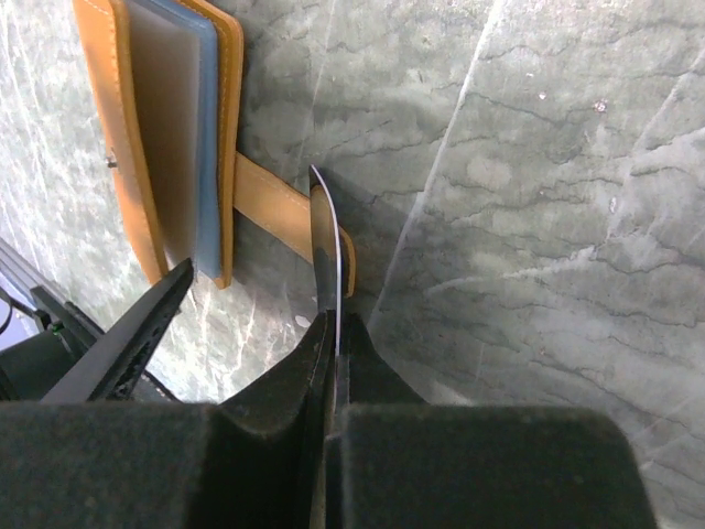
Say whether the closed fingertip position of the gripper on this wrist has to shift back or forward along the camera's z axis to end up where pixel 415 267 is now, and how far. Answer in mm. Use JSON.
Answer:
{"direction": "back", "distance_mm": 22}

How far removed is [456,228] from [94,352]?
0.363ft

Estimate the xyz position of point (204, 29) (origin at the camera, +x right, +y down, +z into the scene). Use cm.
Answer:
(-4.0, -6.4, 13.0)

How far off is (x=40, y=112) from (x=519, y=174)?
30.4 cm

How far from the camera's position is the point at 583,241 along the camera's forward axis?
0.094 metres

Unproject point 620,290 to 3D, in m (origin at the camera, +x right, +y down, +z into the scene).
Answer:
(0.053, 0.005, 0.092)

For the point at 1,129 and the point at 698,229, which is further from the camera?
the point at 1,129

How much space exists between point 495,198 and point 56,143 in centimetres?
28.9

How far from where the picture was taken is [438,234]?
118mm

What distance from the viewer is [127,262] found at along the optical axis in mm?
291

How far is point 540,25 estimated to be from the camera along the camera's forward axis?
0.274 feet

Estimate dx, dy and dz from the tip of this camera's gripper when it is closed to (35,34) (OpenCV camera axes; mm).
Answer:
(-158, -135, 93)

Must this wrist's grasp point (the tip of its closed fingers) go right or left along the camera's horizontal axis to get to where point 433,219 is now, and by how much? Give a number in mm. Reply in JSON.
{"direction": "right", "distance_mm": 23}

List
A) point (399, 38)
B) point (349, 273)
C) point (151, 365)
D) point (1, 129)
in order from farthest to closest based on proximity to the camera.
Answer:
1. point (1, 129)
2. point (151, 365)
3. point (349, 273)
4. point (399, 38)

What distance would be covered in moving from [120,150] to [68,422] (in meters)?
0.130

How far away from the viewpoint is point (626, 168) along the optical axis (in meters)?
0.083

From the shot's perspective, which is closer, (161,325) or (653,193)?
(653,193)

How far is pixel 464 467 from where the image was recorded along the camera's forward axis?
30 mm

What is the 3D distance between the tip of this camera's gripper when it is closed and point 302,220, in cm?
3.4

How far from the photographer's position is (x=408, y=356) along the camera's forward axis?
0.474ft

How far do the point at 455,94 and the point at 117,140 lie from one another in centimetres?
10.1

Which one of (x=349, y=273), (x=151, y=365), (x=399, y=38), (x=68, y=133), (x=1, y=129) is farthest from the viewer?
(x=1, y=129)

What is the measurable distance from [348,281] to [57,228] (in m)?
0.324

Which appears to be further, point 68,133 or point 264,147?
point 68,133

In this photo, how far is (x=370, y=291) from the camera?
0.144m

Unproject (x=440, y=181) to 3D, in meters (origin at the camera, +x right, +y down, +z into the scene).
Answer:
(0.021, -0.019, 0.112)

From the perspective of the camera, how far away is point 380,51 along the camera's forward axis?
108 millimetres
